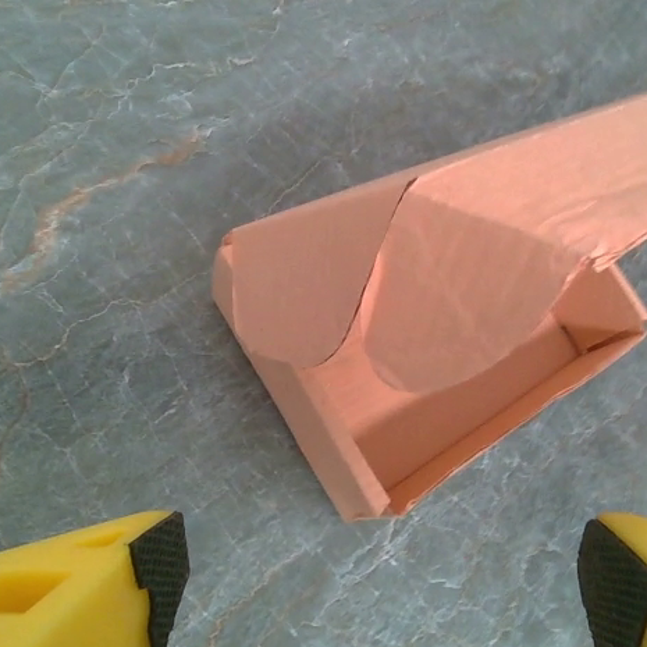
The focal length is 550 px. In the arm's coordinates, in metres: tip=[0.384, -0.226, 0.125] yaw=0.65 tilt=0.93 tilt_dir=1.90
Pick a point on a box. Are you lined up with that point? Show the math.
Box: pixel (469, 349)
Where the gripper would land if it went straight down: (266, 558)
Offset right in the image ≈ 0.003 m
Offset up in the image ≈ 0.025 m
Image right, in the arm's axes = (cos(yaw), sin(yaw)) = (cos(0.65), sin(0.65)) = (0.796, 0.605)
Image up, in the arm's axes = (-sin(yaw), cos(yaw)) = (-0.605, 0.796)
Move = offset right × image right + offset up × image up = 0.003 × (0.796, 0.605) + 0.025 × (-0.605, 0.796) = (-0.013, 0.022) m
New position = tip + move = (0.384, -0.226) + (-0.013, 0.022) = (0.371, -0.204) m
Length of the move = √((-0.013)² + 0.022²) = 0.026 m
Lined up (within 0.02 m)? 0.026 ≥ 0.02, so no
